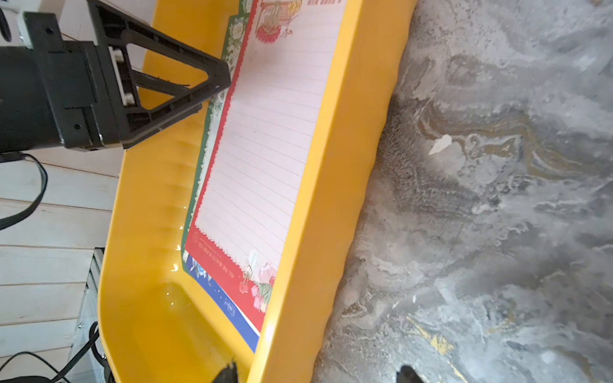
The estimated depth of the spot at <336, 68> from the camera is 12.9 centimeters.
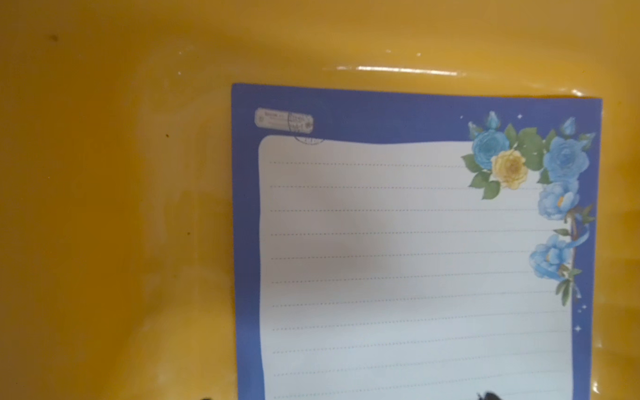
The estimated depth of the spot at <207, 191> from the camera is 12.5 centimeters.
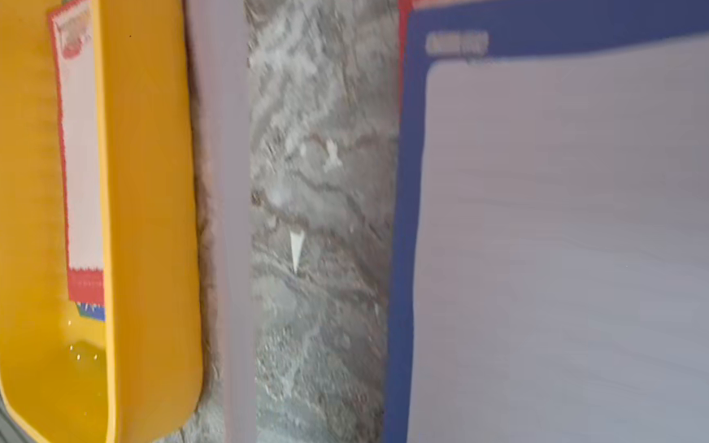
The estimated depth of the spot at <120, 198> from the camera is 27.6 centimeters.
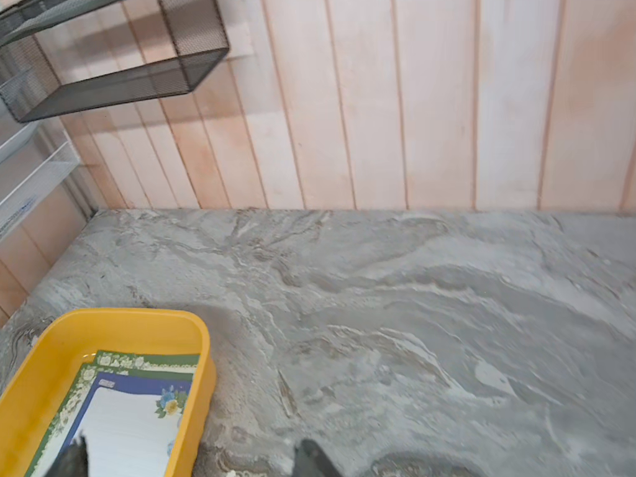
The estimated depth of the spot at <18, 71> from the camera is 54.3 centimeters.
